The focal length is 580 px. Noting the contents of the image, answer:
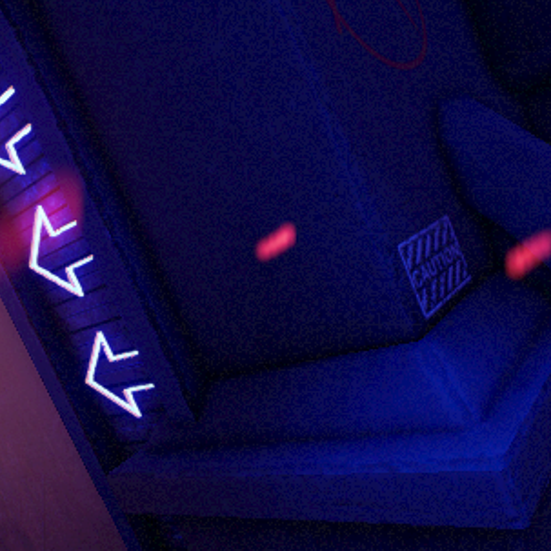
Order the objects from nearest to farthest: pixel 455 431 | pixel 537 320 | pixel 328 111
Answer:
pixel 455 431, pixel 328 111, pixel 537 320

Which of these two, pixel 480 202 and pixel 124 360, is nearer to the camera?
pixel 480 202

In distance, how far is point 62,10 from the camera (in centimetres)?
539

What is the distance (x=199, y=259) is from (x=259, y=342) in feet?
3.01

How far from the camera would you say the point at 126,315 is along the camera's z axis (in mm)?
5923

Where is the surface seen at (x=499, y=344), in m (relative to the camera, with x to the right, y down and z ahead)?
(1.74, 0.53, 4.29)

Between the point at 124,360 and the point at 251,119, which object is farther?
the point at 124,360

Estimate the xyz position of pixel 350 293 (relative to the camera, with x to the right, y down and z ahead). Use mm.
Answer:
(589, 130, 4407)

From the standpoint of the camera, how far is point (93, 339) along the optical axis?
22.8 feet

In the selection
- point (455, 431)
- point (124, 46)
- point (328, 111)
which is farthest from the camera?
point (124, 46)

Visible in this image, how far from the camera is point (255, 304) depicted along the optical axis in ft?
16.9

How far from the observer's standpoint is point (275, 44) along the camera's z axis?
4.05m

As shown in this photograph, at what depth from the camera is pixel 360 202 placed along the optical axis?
13.3 ft

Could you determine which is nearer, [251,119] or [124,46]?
[251,119]

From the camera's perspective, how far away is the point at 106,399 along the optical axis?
285 inches

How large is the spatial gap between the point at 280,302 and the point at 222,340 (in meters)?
0.93

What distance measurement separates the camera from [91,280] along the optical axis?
6548 millimetres

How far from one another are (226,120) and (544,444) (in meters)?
3.28

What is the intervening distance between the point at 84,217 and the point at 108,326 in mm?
1391

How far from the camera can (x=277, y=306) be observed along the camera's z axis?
4.97 metres

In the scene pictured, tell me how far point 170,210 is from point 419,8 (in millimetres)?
2986

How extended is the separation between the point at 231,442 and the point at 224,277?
1448mm

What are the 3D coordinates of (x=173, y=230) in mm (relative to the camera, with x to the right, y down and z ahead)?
(-863, -426, 5489)
